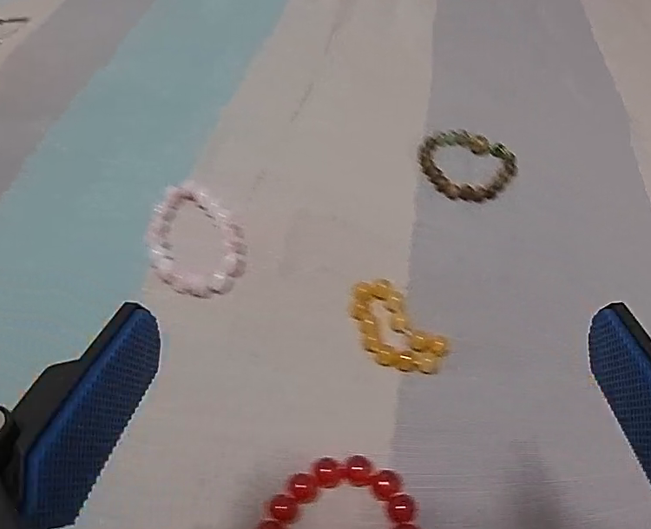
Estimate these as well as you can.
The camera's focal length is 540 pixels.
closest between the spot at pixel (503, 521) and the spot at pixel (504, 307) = spot at pixel (503, 521)
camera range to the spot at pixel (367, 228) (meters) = 0.31
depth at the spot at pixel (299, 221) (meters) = 0.31
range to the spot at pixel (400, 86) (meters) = 0.38
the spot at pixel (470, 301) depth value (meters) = 0.27
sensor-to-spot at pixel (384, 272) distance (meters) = 0.29
